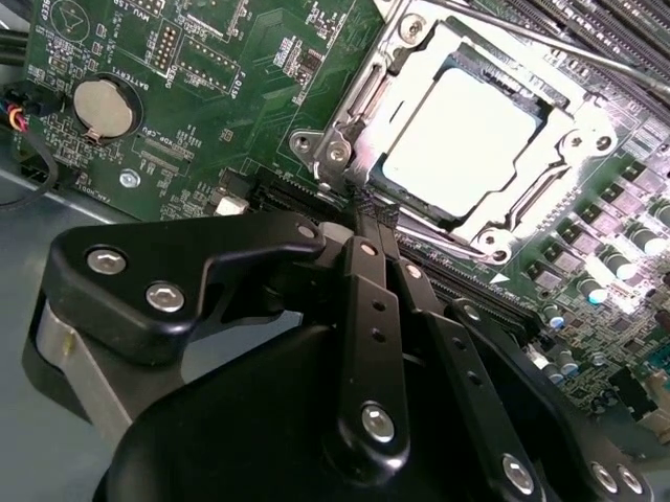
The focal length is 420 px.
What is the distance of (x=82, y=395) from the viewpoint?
0.232 feet

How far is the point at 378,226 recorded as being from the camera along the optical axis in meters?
0.138

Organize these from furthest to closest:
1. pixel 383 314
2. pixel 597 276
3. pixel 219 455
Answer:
pixel 597 276
pixel 383 314
pixel 219 455

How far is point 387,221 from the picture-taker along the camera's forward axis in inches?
5.71

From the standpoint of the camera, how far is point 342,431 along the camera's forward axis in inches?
2.36

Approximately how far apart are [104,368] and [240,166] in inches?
4.12

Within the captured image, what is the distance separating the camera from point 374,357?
7.6 centimetres

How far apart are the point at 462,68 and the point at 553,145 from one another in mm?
44

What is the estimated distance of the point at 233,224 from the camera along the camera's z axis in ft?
0.330

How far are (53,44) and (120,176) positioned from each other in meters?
0.048

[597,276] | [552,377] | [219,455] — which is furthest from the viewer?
[552,377]

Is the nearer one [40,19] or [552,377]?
[40,19]

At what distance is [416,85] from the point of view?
0.441 ft

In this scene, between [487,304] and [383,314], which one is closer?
[383,314]

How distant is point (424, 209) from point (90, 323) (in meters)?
0.123

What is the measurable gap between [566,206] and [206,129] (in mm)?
141

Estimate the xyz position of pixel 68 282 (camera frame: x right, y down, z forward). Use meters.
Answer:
(-0.044, 0.006, 0.068)

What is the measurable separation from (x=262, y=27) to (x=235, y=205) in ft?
0.194

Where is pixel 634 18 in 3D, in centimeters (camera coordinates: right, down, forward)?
(9.3, -7.1, 12.7)

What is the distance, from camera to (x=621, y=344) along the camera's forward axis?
19.8 cm

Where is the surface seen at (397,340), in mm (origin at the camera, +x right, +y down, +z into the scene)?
(13, 18, 84)

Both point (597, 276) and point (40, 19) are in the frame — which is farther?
point (597, 276)

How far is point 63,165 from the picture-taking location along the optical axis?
0.159m
